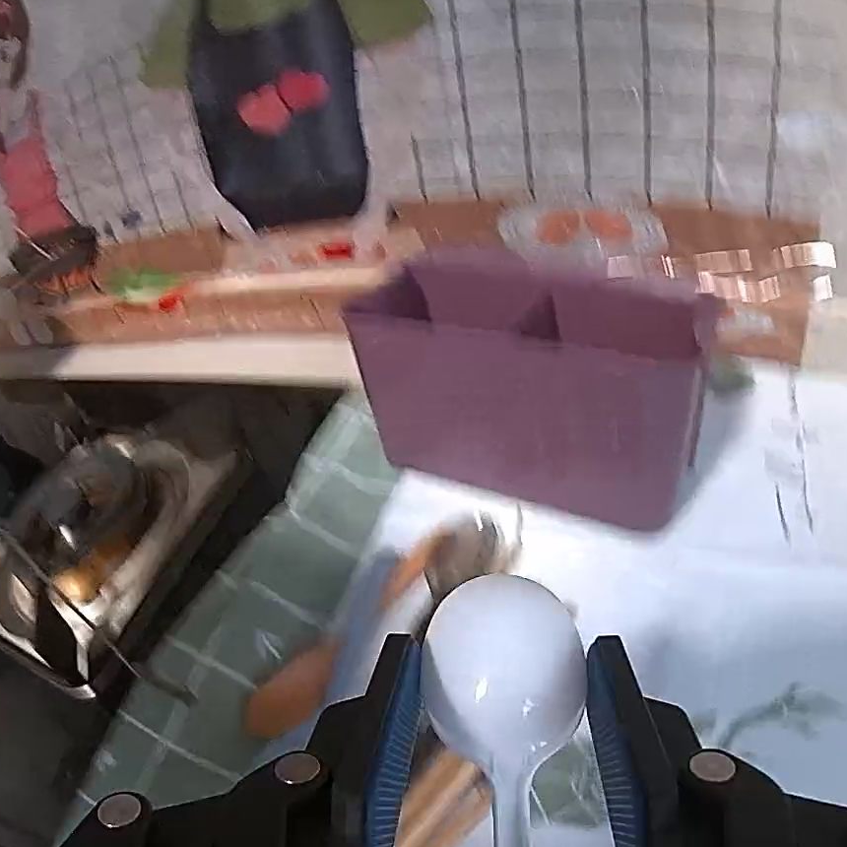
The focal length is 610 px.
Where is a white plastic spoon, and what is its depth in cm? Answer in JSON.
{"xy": [502, 646], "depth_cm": 11.7}
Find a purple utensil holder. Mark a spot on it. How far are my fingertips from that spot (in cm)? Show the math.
Where the fingertips would meet: at (507, 663), depth ≈ 12.9 cm
Purple utensil holder: at (556, 389), depth ≈ 26.9 cm
Forward = object depth − fingertip depth = 26.9 − 12.9 = 14.0 cm
Right of the fingertips ≈ 2.4 cm
Down from the fingertips ≈ -8.4 cm
Total distance = √(forward² + right² + down²) = √(14.0² + 2.4² + (-8.4)²) = 16.5 cm
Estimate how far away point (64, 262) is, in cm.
53.7
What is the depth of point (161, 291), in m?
0.525
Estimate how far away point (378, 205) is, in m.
0.418
